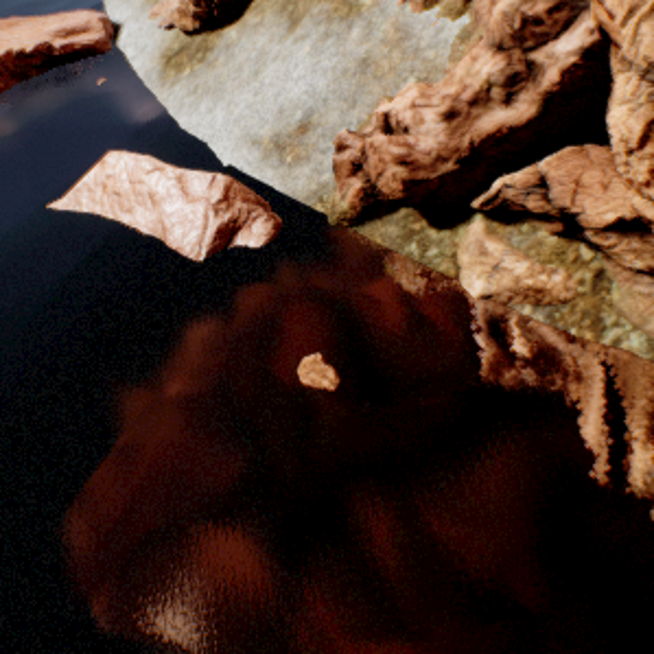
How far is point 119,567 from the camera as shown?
21.6 feet

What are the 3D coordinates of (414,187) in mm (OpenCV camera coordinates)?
(966, -1621, 7935)

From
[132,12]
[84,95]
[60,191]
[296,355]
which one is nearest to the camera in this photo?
[296,355]

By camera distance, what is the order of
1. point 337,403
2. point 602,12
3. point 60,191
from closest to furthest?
point 602,12 < point 337,403 < point 60,191

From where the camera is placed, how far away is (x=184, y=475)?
7.10 metres

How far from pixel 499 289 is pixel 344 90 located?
3.88 m

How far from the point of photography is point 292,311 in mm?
8272

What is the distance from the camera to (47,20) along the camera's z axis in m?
16.6

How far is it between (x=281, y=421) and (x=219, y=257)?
9.05 feet

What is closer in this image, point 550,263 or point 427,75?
point 550,263

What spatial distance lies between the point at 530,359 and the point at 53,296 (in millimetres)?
6040

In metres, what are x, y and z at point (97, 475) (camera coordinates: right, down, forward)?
(-2.36, 1.47, 7.26)

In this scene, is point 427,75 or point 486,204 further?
point 427,75

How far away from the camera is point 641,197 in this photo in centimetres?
578

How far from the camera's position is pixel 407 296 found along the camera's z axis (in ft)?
26.6

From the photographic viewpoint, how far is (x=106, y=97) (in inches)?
517

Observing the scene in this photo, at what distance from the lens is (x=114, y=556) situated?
6665mm

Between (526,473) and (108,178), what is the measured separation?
7184mm

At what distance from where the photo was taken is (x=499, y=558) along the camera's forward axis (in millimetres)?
6134

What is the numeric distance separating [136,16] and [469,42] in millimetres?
9841

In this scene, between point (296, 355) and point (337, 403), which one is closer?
point (337, 403)

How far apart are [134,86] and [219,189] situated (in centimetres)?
554

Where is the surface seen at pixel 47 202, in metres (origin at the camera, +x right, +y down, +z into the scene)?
(-4.64, -2.06, 10.93)
